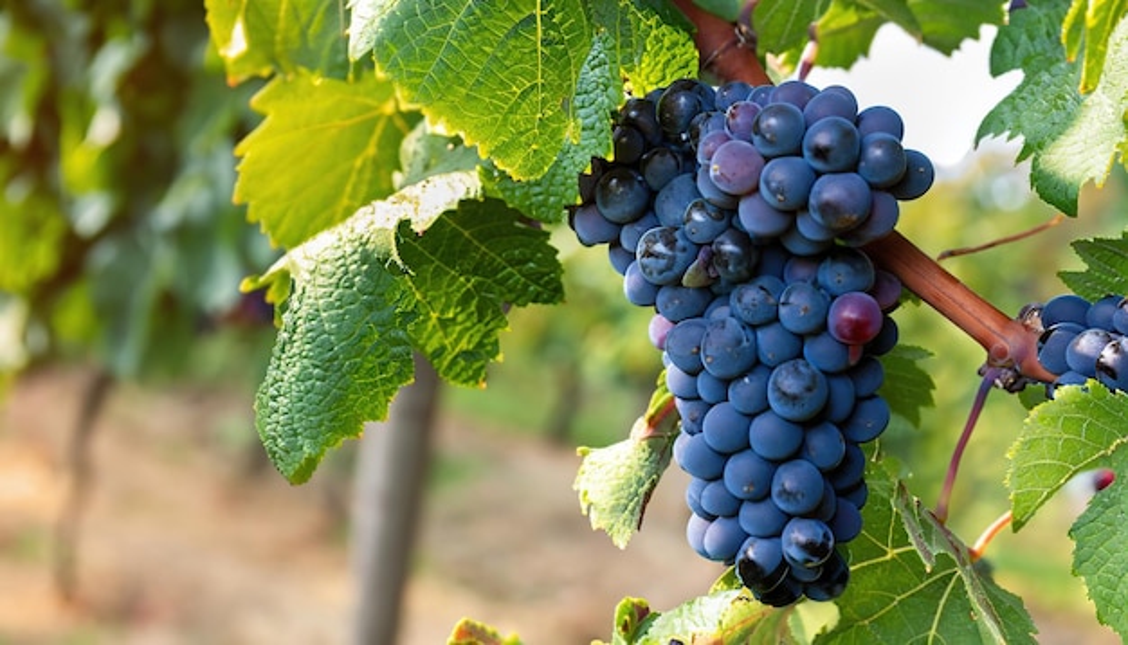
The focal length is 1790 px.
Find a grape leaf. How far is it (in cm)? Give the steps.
Position in the image: (393, 310)
Opposite edges: (260, 422), (509, 209)
Span in the image = sqrt((509 - 260)**2 + (422 - 209)**2) = 328 px
Actual span ~ 11.3 cm
Depth = focal length * actual span / span in the image = 1790 * 11.3 / 328 = 61.7 cm
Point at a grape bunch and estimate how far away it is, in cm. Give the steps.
Position in the image: (761, 307)
Opposite edges: (736, 83), (797, 599)
Span in the image = sqrt((797 - 736)**2 + (599 - 83)**2) = 520 px
Actual span ~ 15.9 cm
Depth = focal length * actual span / span in the image = 1790 * 15.9 / 520 = 54.7 cm
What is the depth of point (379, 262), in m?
0.612
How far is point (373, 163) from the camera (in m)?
0.742
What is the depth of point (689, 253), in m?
0.556
